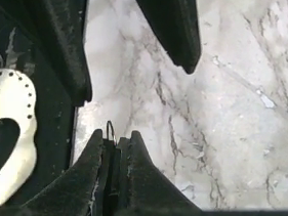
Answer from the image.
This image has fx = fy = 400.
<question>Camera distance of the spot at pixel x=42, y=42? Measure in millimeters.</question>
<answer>133 millimeters.</answer>
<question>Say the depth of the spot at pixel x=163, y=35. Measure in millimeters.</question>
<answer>143 millimeters.</answer>
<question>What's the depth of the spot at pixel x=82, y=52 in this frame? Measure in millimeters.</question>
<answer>118 millimeters.</answer>
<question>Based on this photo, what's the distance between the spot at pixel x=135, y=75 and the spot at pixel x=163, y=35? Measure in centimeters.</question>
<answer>19.7 centimeters.</answer>
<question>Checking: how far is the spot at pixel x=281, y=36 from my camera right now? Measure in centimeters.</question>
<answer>34.3 centimeters.</answer>
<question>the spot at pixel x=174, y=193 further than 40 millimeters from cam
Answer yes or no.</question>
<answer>Yes.</answer>
